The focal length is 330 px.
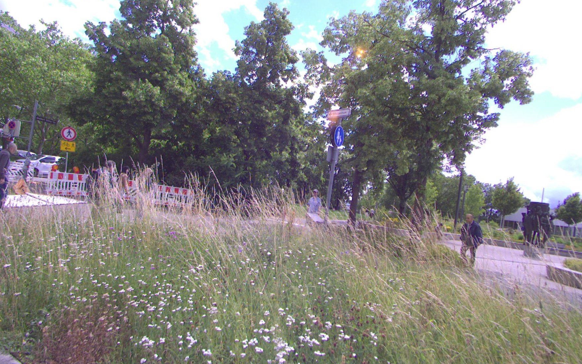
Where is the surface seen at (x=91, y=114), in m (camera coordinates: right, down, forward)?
(-9.66, -3.15, 15.66)

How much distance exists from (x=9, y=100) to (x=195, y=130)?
71.4 feet

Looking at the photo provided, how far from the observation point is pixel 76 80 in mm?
18399

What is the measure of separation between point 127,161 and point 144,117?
4.44m

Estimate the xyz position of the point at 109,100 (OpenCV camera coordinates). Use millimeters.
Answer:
(-9698, -4190, 17374)

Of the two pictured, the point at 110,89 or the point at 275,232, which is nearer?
the point at 275,232

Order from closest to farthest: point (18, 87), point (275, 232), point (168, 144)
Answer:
point (275, 232) < point (168, 144) < point (18, 87)

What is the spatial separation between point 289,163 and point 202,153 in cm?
552

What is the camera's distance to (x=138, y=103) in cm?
1459

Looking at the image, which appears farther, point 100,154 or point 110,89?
point 100,154

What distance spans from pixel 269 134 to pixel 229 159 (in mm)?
6363

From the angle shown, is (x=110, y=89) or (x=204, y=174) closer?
(x=110, y=89)

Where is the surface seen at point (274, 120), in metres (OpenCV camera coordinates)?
(-0.97, -3.38, 18.68)

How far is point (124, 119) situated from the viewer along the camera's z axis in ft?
52.3

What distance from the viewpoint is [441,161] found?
38.3 feet

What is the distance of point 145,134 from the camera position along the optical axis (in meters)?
18.4

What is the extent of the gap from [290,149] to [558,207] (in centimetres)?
3030

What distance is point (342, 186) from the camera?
4968 cm

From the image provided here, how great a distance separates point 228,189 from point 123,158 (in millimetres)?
6594

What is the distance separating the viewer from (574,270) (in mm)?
10423

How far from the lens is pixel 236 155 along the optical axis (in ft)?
56.5

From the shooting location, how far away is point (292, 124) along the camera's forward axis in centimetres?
2038

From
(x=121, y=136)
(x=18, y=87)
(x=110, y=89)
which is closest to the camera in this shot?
(x=110, y=89)
